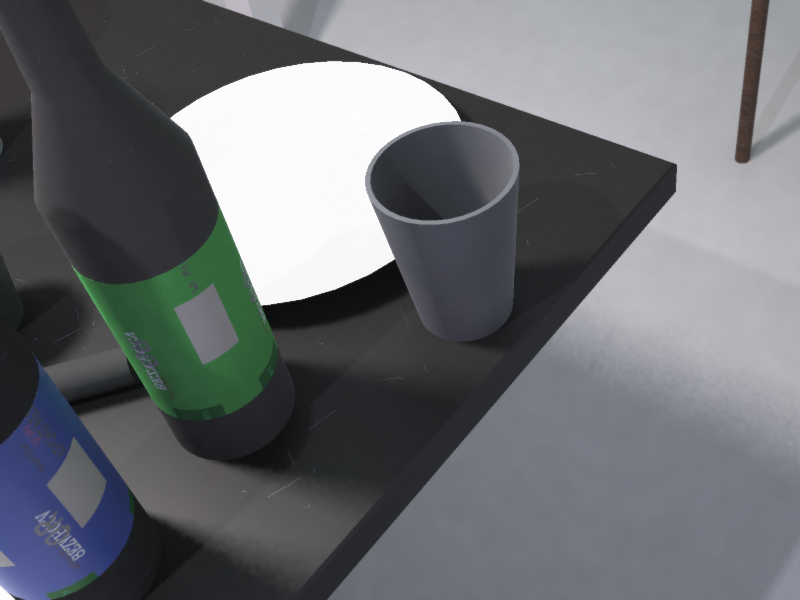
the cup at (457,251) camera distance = 51cm
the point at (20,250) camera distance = 71cm
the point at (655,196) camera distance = 65cm
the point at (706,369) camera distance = 158cm
